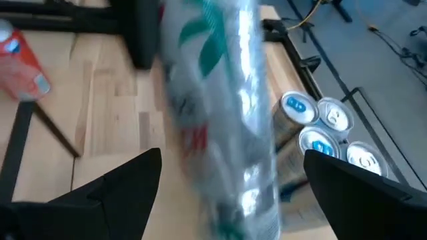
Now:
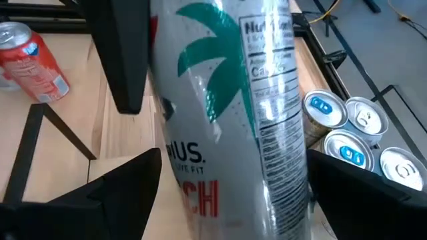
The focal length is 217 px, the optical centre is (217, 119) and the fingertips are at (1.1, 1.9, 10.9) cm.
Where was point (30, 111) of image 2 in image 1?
[18, 110]
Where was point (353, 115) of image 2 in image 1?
[324, 113]
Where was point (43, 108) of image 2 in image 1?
[31, 106]
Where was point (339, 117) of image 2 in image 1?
[312, 115]
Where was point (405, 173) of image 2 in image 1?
[367, 164]
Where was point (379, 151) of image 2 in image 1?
[346, 145]
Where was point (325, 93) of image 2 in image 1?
[300, 93]
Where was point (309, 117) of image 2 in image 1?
[285, 115]
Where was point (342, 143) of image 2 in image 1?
[314, 137]
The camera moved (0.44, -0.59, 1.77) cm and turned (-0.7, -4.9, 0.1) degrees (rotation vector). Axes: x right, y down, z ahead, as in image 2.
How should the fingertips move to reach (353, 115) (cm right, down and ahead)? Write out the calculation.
Same point in image 1: (324, 113)
Lens distortion: small
Without the rotation = (324, 113) rotated by (0.7, 4.9, -0.1) degrees = (348, 110)
Disparity in x = 348 − 353 = -5 px, too small to triangulate
Depth ≈ 25.9 cm
Right of the camera = (x − centre x) × depth ÷ focal length = (353 − 217) × 25.9 ÷ 217 = 16.2 cm
Down from the camera = (y − centre y) × depth ÷ focal length = (115 − 119) × 25.9 ÷ 217 = -0.5 cm
Offset = (right, down, depth) − fingertips = (16.2, -0.5, 25.9) − (1.1, 1.9, 10.9) = (15.1, -2.4, 15.0) cm
Would the fingertips close on that exact spot? no
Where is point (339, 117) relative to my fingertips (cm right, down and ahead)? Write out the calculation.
Same point in image 1: (312, 115)
Lens distortion: small
Without the rotation = (312, 115) rotated by (0.7, 4.9, -0.1) degrees = (335, 112)
Disparity in y = 112 − 117 = -5 px, too small to triangulate
Depth ≈ 24.0 cm
Right of the camera = (x − centre x) × depth ÷ focal length = (339 − 217) × 24.0 ÷ 217 = 13.5 cm
Down from the camera = (y − centre y) × depth ÷ focal length = (117 − 119) × 24.0 ÷ 217 = -0.2 cm
Offset = (right, down, depth) − fingertips = (13.5, -0.2, 24.0) − (1.1, 1.9, 10.9) = (12.4, -2.1, 13.1) cm
Would the fingertips close on that exact spot? no
